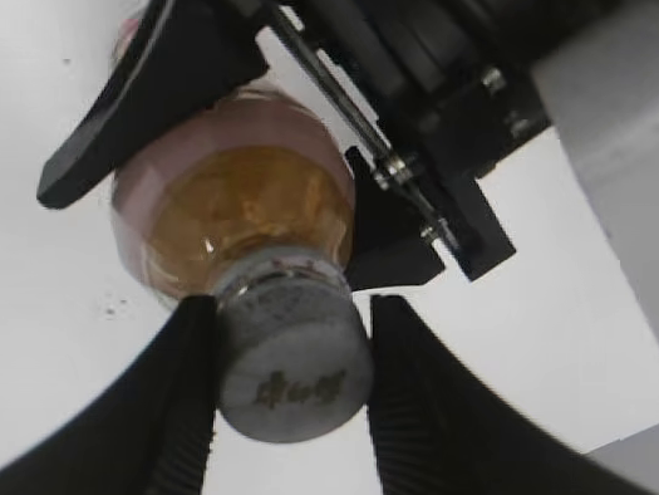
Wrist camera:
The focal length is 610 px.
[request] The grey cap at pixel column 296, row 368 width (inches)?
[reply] 1.0 in
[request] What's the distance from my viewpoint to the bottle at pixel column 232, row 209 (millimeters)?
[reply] 131 mm
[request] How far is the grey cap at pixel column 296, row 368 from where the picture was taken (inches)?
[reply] 4.1 in
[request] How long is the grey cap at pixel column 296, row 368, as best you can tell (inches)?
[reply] 1.4 in
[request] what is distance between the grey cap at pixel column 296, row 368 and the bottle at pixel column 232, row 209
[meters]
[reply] 0.040 m
